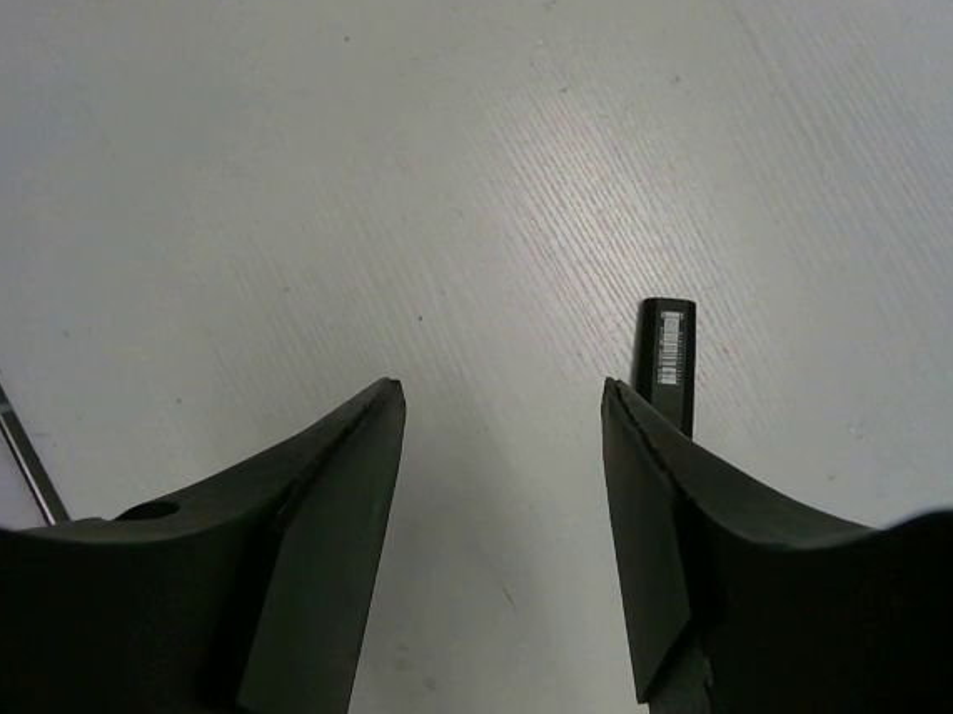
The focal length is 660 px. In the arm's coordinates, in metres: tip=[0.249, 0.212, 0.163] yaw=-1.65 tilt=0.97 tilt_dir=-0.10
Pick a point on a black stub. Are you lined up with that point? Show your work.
Black stub: at (665, 372)
Spot straight below the gripper: (506, 387)
Offset right in the picture ≈ 0.070 m
Offset up in the picture ≈ 0.008 m
Picture right, in the arm's axes = (cos(yaw), sin(yaw)) = (cos(-1.65), sin(-1.65)) = (-0.079, -0.997)
Picture up, in the arm's axes = (-sin(yaw), cos(yaw)) = (0.997, -0.079)
Move = offset right * picture right + offset up * picture up = 0.070 * (-0.079, -0.997) + 0.008 * (0.997, -0.079) = (0.002, -0.070) m
Target = tip + move = (0.249, 0.212) + (0.002, -0.070) = (0.251, 0.142) m
Distance to move = sqrt(0.002^2 + (-0.070)^2) = 0.070 m
Lined up (within 0.02 m)? 0.070 >= 0.02, so no
